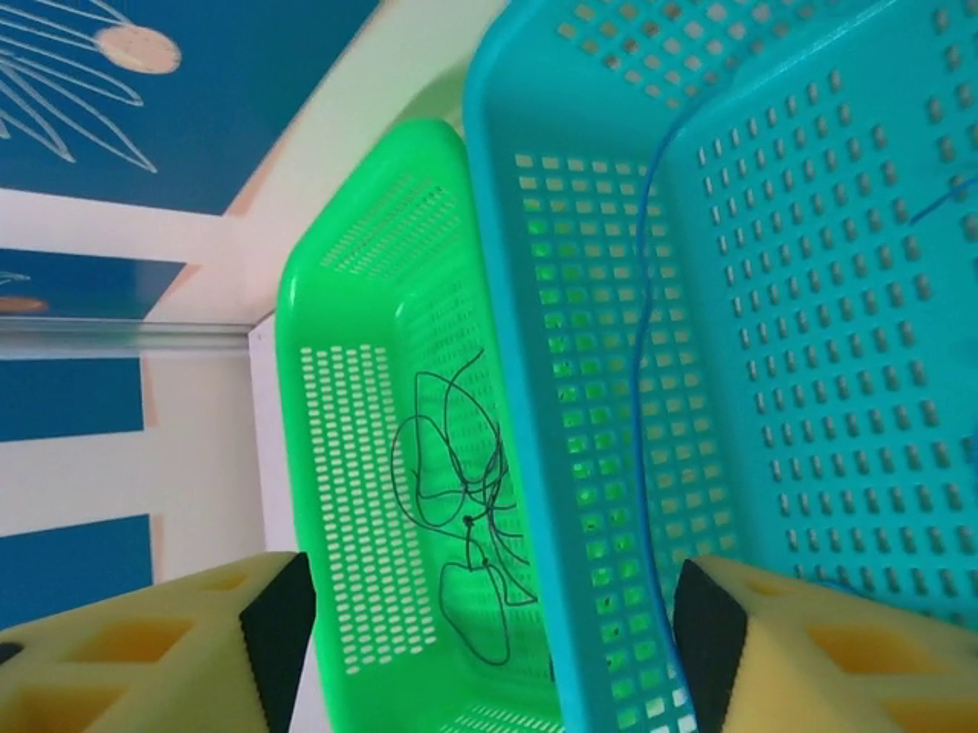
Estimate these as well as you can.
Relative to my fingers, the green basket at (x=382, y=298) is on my left.
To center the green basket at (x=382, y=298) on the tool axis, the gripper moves 3 inches left and 4 inches down.
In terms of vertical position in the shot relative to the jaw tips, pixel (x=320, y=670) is further down.
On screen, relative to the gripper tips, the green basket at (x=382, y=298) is higher.
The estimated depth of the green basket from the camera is 19 inches.
